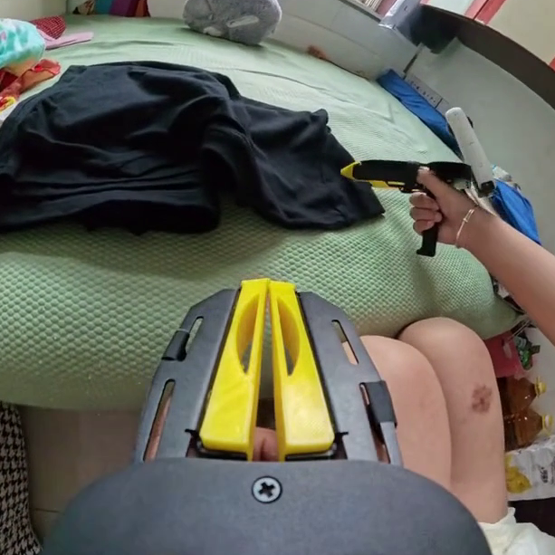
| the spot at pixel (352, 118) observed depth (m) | 0.63 |
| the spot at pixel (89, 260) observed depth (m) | 0.20 |
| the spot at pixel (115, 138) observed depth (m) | 0.24 |
